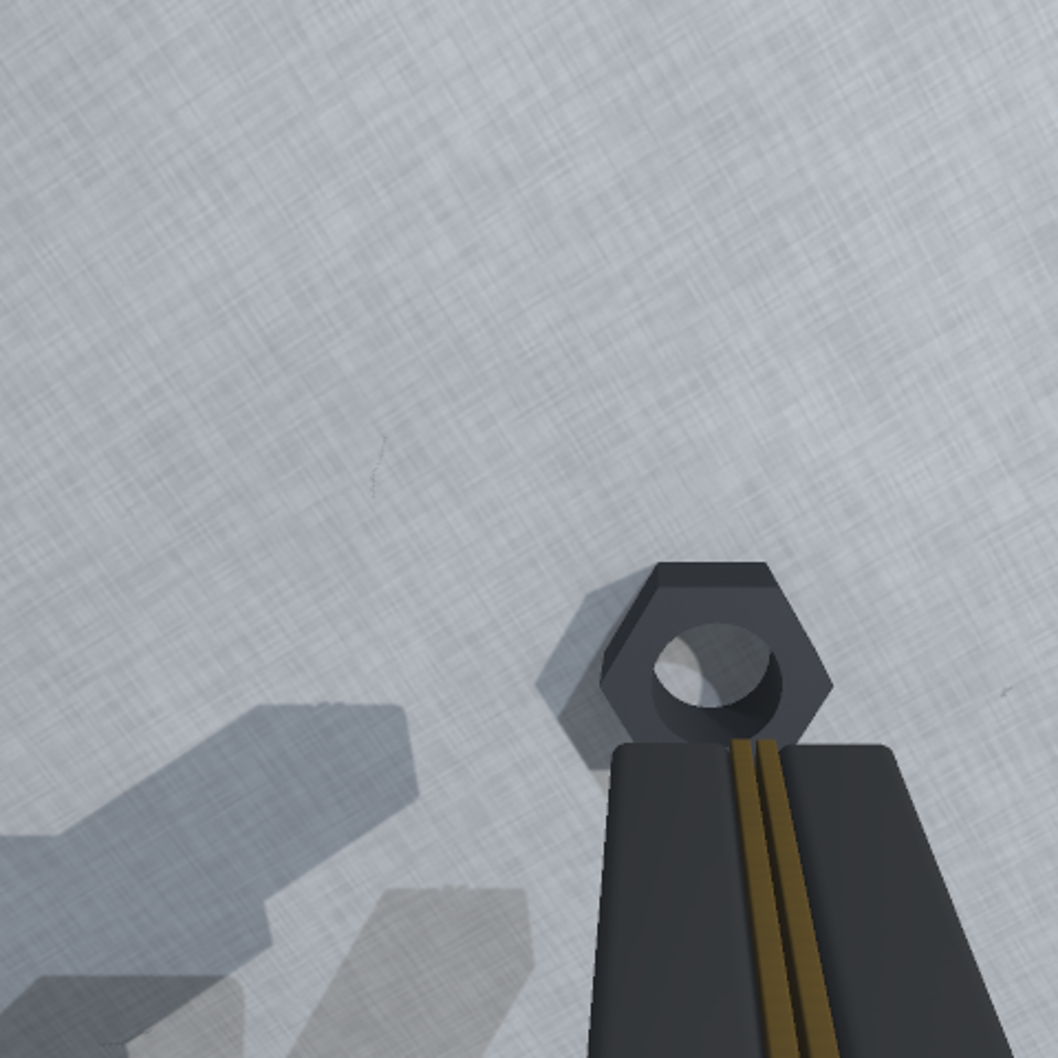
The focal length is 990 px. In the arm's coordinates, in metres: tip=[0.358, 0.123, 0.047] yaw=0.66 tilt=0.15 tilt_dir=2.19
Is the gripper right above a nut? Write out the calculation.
Nut: at (713, 600)
Spot straight below the gripper: (707, 611)
Offset right in the picture ≈ 0.001 m
Offset up in the picture ≈ 0.002 m
Picture right, in the arm's axes = (cos(yaw), sin(yaw)) = (cos(0.66), sin(0.66)) = (0.790, 0.613)
Picture up, in the arm's axes = (-sin(yaw), cos(yaw)) = (-0.613, 0.790)
Move = offset right · picture right + offset up · picture up = 0.001 · (0.790, 0.613) + 0.002 · (-0.613, 0.790) = (0.000, 0.002) m
New position = tip + move = (0.358, 0.123) + (0.000, 0.002) = (0.358, 0.125) m
Length of the move = √(0.000² + 0.002²) = 0.002 m
Lined up (within 0.02 m)? 0.002 < 0.02, so yes
